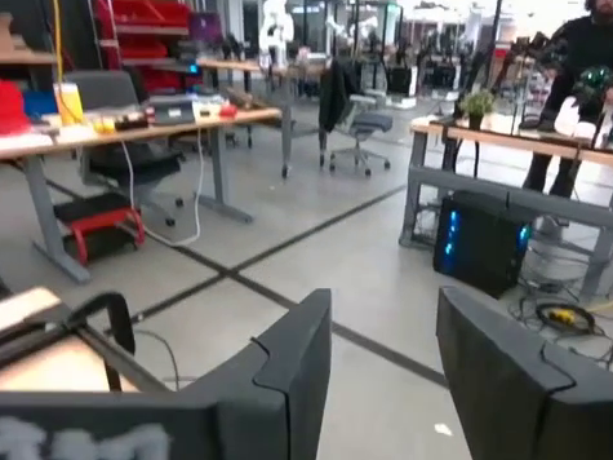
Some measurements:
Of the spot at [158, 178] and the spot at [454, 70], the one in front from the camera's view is the spot at [158, 178].
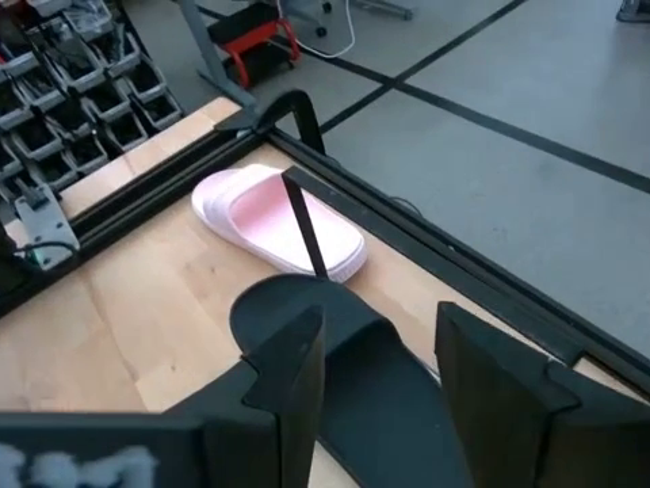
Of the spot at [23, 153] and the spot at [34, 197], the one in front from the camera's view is the spot at [34, 197].
